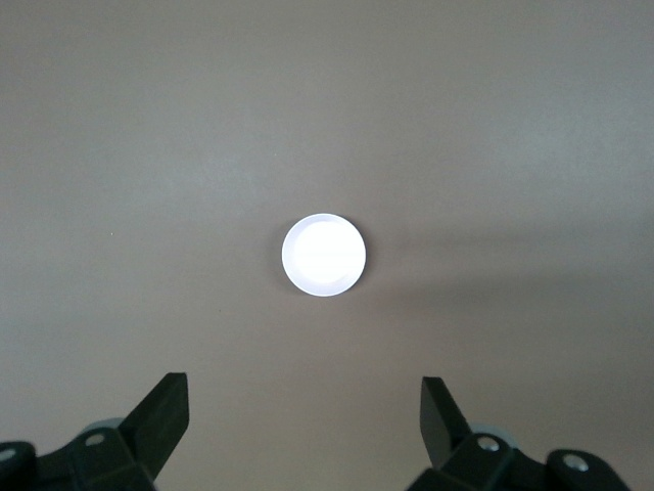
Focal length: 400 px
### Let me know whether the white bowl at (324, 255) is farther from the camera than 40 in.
No.

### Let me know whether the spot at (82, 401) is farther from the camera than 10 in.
Yes.

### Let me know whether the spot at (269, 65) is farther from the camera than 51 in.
No.

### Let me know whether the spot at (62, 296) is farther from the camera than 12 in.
Yes.

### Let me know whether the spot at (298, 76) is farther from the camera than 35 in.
No.

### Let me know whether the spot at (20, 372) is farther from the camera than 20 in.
Yes.

